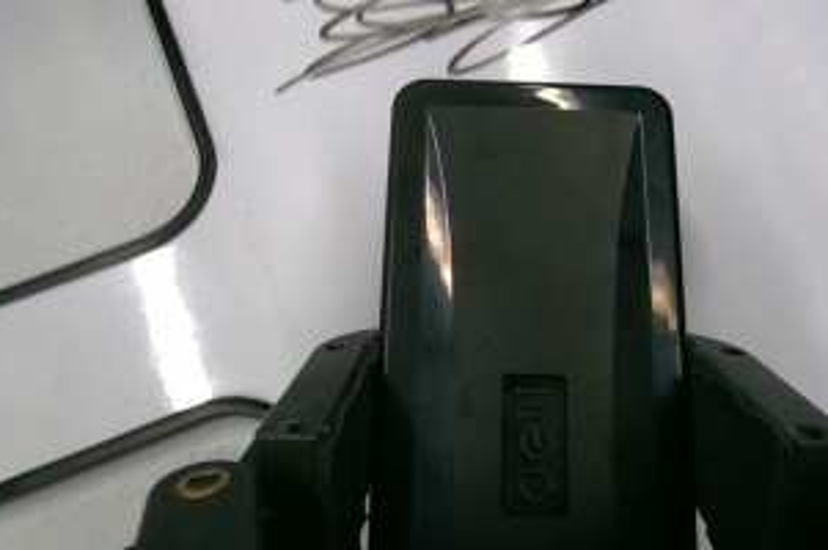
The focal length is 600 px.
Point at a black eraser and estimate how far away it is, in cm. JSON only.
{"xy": [529, 400], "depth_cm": 8.2}
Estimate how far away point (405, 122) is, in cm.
9.0
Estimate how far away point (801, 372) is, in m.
0.129
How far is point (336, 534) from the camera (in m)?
0.069
